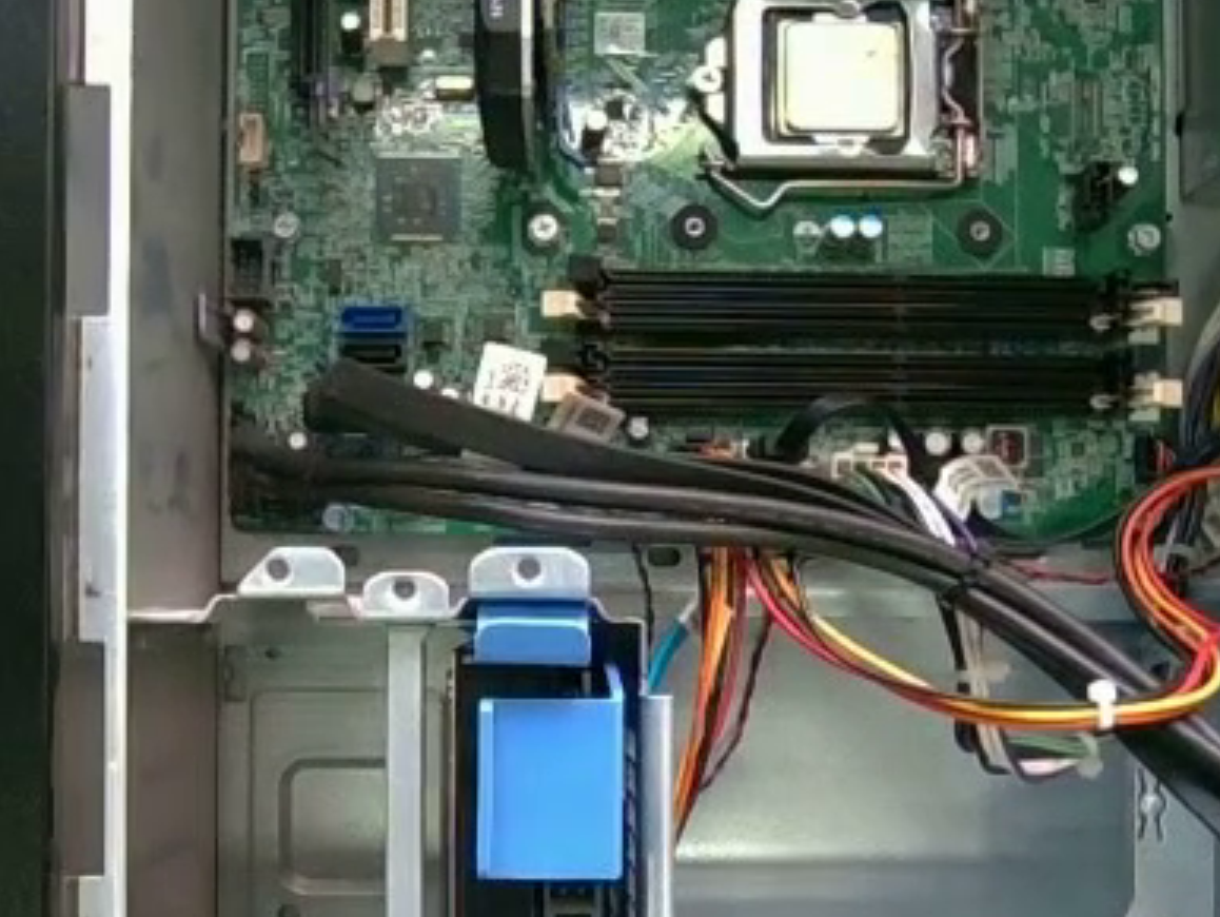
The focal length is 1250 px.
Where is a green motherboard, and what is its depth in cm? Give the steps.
Pixel: (380, 222)
Endpoints: (232, 135), (1164, 135)
Size in pixels = 1164 - 232 = 932 px
True size: about 24.3 cm
Distance from the camera = focal length * true size / size in pixels = 1250 * 24.3 / 932 = 32.6 cm
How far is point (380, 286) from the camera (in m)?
0.321
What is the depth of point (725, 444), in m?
0.309
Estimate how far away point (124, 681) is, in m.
0.170
